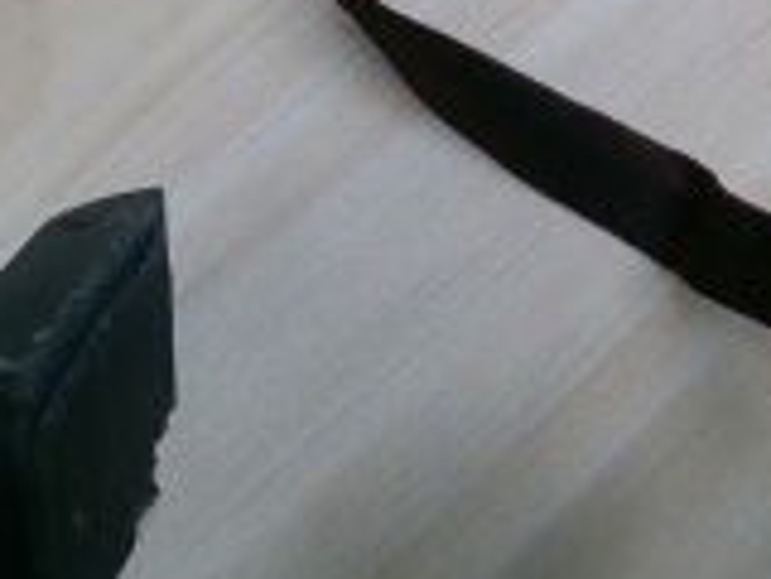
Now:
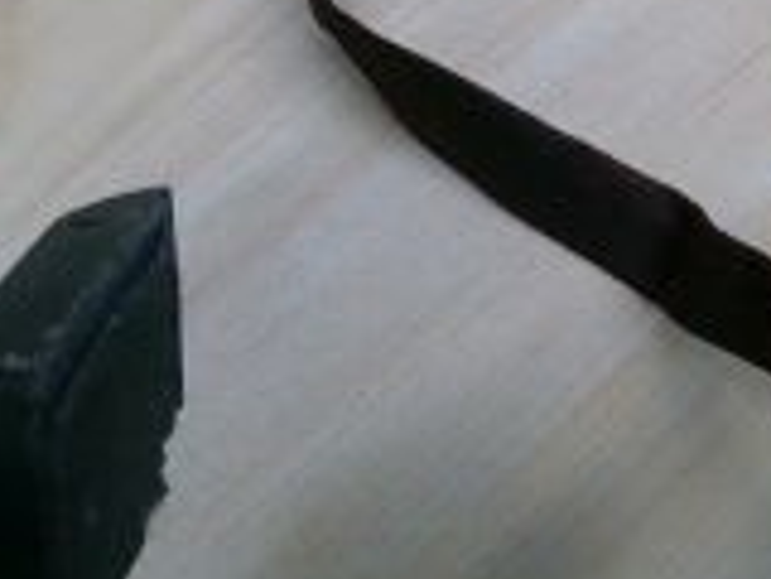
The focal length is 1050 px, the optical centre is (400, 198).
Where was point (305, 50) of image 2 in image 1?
[324, 28]
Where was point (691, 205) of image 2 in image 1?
[704, 171]
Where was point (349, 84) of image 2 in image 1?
[367, 60]
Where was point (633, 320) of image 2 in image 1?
[647, 285]
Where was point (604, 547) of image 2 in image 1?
[620, 505]
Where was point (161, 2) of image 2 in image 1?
out of view
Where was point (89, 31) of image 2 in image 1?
[114, 14]
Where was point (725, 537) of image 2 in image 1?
[739, 495]
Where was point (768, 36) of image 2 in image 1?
out of view
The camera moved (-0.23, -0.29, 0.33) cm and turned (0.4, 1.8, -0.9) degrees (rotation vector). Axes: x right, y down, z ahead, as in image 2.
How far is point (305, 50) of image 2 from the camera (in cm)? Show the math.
Match in image 1: (324, 28)
Lens distortion: small
Corrected for the turn = (324, 28) rotated by (-0.4, -1.8, 0.9) degrees = (293, 34)
Shift in y = 34 - 50 = -16 px
Pixels from centre = 34 - 198 = -164 px
Depth = (focal length · move down - pixels from centre · move ahead) / shift = (1050 · (-0.29) - (-164) · 0.33) / (-16) = (-304.5 - (-54.12)) / (-16) = -250.38 / (-16) = 15.6 cm
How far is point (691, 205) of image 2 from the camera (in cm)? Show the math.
Match in image 1: (704, 171)
Lens distortion: small
Corrected for the turn = (704, 171) rotated by (-0.4, -1.8, 0.9) degrees = (669, 183)
Shift in x = 669 - 691 = -22 px
Pixels from centre = 669 - 400 = 269 px
Depth = (focal length · move right - pixels from centre · move ahead) / shift = (1050 · (-0.23) - 269 · 0.33) / (-22) = (-241.5 - 88.77) / (-22) = -330.27 / (-22) = 15.0 cm
